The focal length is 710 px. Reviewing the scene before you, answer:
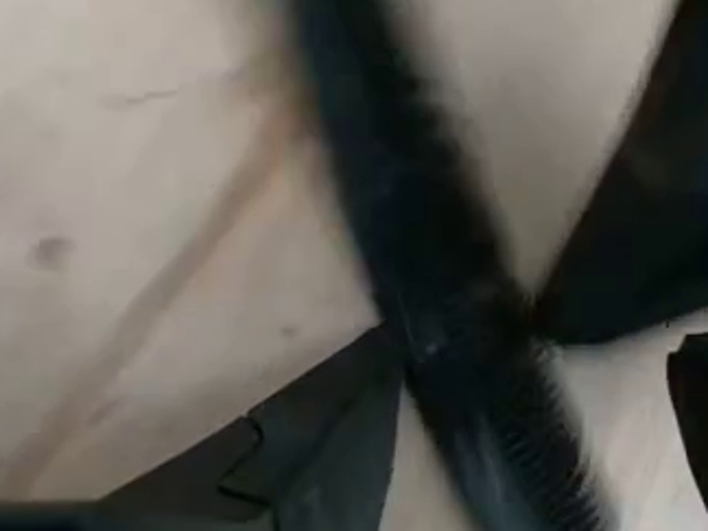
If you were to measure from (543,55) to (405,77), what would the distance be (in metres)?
0.035

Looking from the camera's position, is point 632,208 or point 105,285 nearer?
point 105,285

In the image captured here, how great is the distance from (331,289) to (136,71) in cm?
3.9

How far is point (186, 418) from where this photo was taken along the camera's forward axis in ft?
0.307

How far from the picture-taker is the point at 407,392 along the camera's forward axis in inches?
4.32

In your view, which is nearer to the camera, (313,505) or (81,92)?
(313,505)

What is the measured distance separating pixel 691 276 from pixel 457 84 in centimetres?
5.3

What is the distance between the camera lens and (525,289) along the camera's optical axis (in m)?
0.123

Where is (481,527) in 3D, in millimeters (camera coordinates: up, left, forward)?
(-41, -20, 111)

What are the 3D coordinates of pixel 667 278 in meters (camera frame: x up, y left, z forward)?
(-0.002, -0.053, 0.113)

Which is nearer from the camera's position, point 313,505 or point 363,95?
point 313,505

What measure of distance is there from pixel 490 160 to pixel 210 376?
6.2 centimetres

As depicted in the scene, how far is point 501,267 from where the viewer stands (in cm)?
12.1

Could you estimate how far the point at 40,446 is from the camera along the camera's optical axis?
8.6 centimetres

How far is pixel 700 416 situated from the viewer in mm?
90

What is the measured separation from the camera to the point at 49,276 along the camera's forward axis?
8.9 centimetres

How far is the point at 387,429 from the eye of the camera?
98 mm

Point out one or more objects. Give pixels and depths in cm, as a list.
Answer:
- comb (394,167): 11.4 cm
